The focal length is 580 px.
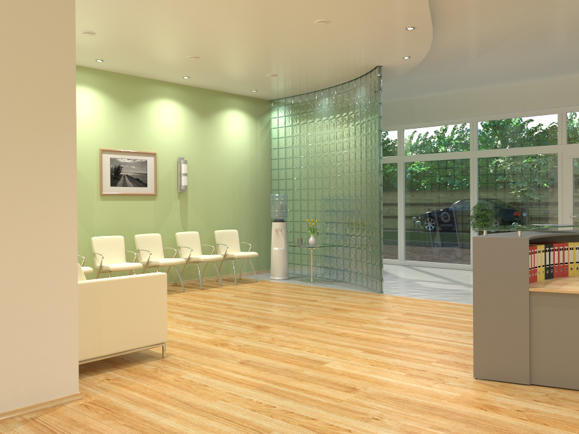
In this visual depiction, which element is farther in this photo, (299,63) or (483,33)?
(299,63)

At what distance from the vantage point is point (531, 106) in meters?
10.4

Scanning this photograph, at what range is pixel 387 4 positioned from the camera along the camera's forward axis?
582 cm

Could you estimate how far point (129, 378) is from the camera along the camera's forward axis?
14.7 feet

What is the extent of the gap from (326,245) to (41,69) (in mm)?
6720

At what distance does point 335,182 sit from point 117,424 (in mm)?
6932

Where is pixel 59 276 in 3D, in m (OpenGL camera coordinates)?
(-1.55, -0.40, -3.91)

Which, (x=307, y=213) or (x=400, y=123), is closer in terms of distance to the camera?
(x=307, y=213)

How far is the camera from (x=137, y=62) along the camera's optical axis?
8.17 metres

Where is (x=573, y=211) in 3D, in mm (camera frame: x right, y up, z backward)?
(4955, 98, -10100)

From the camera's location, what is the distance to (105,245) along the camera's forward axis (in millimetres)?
8446

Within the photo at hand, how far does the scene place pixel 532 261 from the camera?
4505 mm

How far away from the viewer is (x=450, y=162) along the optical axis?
38.2ft

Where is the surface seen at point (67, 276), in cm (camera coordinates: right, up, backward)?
(-151, -41, -395)

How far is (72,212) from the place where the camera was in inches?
156

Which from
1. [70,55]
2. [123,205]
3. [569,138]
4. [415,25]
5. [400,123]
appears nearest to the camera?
[70,55]

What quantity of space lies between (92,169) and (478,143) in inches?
281

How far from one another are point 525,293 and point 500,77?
6789 mm

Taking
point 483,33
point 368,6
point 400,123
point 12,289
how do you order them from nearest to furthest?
point 12,289 < point 368,6 < point 483,33 < point 400,123

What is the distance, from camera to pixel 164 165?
9.46 m

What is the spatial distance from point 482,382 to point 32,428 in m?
3.08

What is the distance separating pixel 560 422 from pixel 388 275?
282 inches

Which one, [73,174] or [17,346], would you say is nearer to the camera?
[17,346]
